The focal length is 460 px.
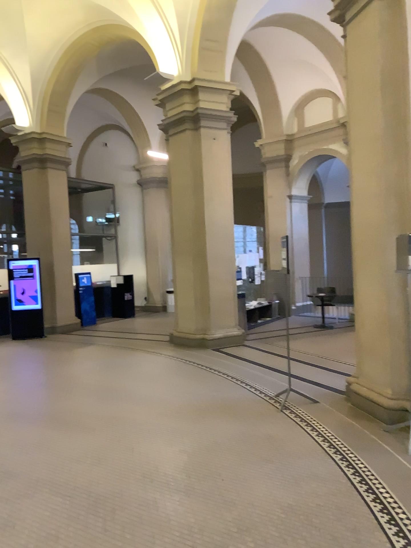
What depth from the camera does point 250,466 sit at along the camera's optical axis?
3.45 meters

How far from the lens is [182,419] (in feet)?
14.7

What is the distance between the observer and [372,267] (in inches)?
174

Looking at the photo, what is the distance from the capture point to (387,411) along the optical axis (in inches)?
167

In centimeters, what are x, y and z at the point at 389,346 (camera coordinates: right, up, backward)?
(173, -74, -426)

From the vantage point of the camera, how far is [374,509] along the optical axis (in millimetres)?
2820

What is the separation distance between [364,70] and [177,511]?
416cm

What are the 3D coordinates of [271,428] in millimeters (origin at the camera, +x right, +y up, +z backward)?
(616, -1466, -4172)

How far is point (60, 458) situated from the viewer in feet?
12.2

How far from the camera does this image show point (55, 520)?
2.86 m

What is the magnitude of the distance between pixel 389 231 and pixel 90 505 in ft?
11.0

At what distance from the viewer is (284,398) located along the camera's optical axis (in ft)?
16.2

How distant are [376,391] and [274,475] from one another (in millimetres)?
1629

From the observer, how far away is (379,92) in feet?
13.9

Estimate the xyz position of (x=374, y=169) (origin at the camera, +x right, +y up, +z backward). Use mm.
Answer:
(1609, 936, -4312)

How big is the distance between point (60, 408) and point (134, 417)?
3.01 feet
